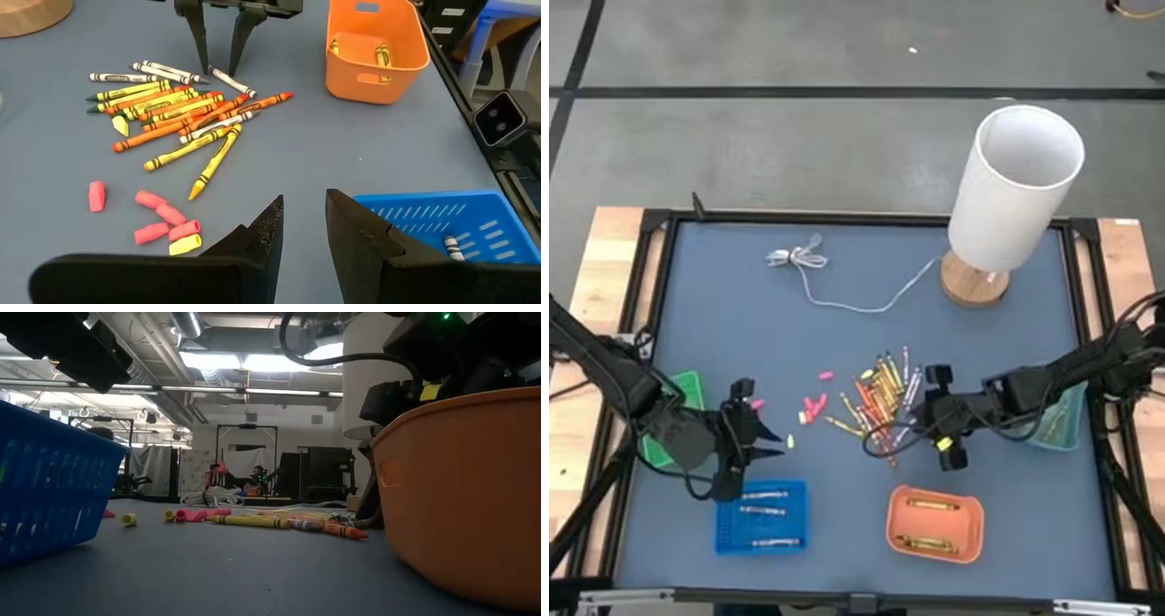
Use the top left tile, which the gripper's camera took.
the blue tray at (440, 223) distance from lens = 214 millimeters.
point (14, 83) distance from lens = 312 millimeters.
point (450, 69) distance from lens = 365 millimeters.
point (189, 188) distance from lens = 247 millimeters.
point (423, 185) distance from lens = 261 millimeters.
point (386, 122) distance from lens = 306 millimeters.
